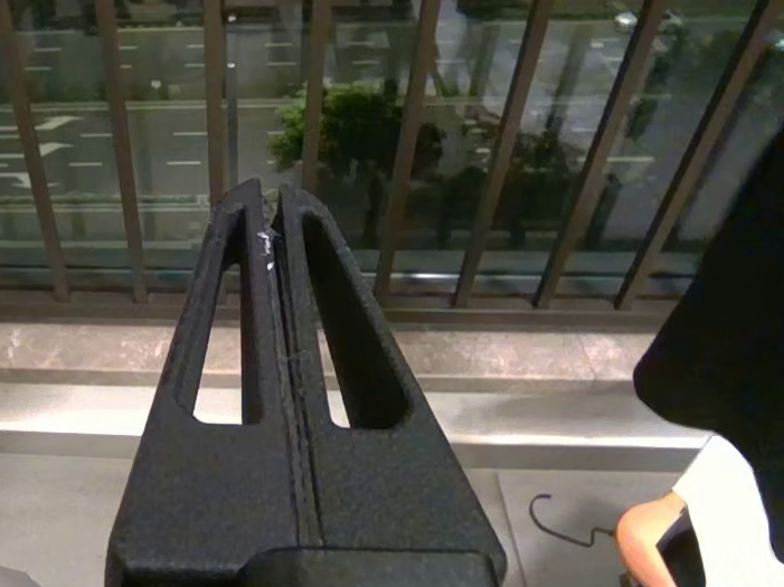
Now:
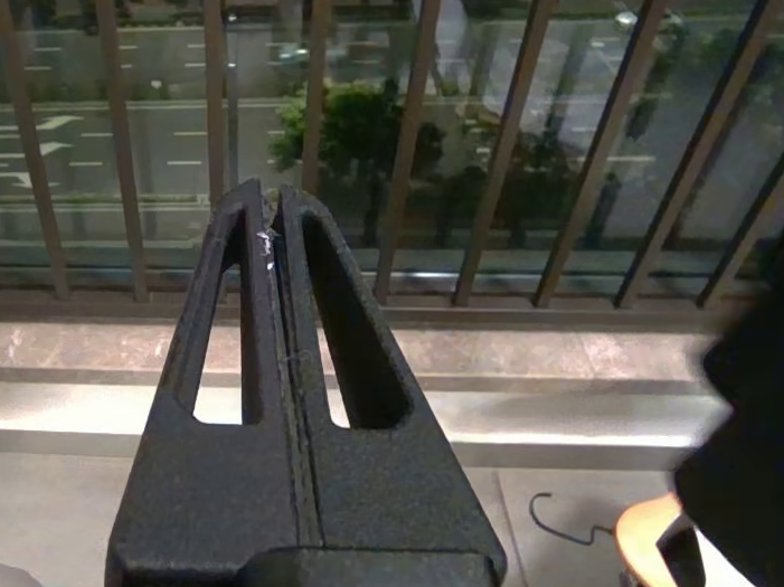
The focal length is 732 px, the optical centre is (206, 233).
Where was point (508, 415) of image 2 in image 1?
[508, 416]
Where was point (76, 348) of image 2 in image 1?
[75, 349]
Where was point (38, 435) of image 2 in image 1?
[37, 436]
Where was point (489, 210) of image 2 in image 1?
[489, 211]
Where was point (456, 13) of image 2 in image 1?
[456, 14]
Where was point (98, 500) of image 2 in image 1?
[98, 501]
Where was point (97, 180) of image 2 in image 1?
[97, 181]
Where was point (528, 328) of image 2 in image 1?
[528, 329]
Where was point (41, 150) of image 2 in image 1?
[41, 150]
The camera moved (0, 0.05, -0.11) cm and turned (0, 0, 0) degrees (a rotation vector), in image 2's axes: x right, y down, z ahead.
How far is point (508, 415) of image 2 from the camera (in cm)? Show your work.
In image 1: (508, 416)
Lens distortion: small
Corrected for the turn = (508, 416) rotated by (0, 0, 0) degrees = (508, 416)
Parallax in y = 416 − 415 = 1 px, too small to triangulate
Depth by eye ≈ 119.7 cm
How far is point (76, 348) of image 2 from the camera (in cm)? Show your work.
In image 1: (75, 349)
Lens distortion: small
Corrected for the turn = (75, 349) rotated by (0, 0, 0) degrees = (75, 349)
Parallax in x = 75 − 76 = -1 px, too small to triangulate
Depth by eye ≈ 115.6 cm
